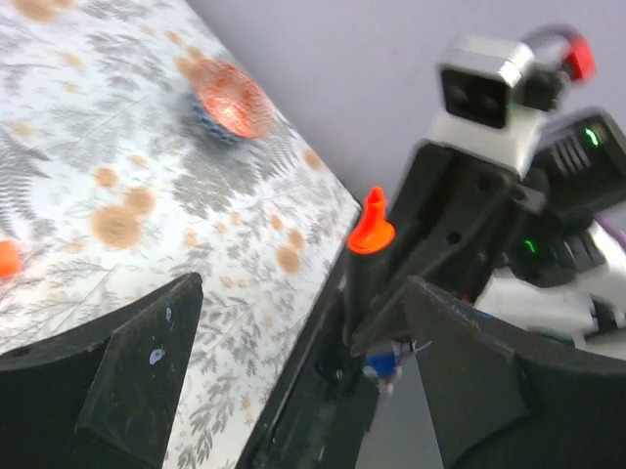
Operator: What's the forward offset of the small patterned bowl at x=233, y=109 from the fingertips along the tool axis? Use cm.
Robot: 39.5 centimetres
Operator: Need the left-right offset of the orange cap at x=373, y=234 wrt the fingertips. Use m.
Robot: 0.031 metres to the right
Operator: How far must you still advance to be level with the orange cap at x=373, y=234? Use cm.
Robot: 2.9 centimetres
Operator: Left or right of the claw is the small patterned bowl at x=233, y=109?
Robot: left
